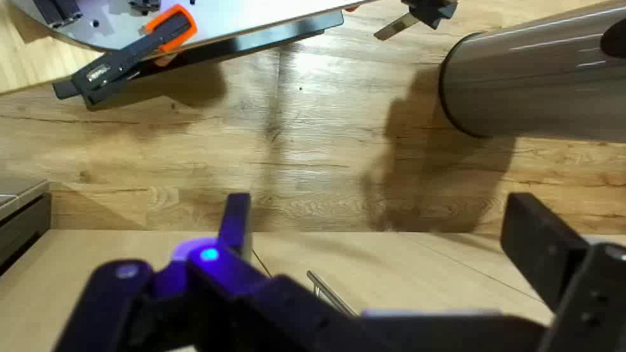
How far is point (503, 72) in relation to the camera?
1.139 m

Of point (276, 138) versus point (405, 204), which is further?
point (405, 204)

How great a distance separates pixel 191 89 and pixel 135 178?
0.247m

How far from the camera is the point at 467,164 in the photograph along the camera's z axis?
140.9cm

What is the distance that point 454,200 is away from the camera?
140.4 centimetres

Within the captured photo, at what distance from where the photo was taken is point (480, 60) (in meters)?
1.223

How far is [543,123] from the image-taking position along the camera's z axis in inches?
43.62

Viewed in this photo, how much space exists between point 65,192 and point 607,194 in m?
1.644

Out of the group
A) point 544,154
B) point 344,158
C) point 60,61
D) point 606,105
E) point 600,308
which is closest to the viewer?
point 600,308

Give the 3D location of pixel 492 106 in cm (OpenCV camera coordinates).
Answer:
(45.7, -17.8, 120.6)

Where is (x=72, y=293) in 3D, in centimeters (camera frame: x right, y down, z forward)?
(-32.3, 15.7, 61.6)

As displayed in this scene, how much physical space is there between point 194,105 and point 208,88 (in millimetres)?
55

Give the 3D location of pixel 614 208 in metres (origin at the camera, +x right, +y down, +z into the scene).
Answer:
(1.015, 0.107, 1.624)

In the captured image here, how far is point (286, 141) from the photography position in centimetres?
120.2

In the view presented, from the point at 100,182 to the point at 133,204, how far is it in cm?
9.0

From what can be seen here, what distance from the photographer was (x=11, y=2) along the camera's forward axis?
1.007 feet

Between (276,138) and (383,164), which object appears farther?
(383,164)

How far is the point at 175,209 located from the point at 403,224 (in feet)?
2.092

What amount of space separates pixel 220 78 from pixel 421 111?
1.909 feet

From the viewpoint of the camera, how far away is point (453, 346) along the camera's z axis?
0.295ft

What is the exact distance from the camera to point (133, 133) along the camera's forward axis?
3.470 ft

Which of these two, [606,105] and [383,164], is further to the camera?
[383,164]

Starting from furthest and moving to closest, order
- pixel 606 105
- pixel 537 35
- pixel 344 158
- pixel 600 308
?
pixel 344 158 > pixel 537 35 > pixel 606 105 > pixel 600 308
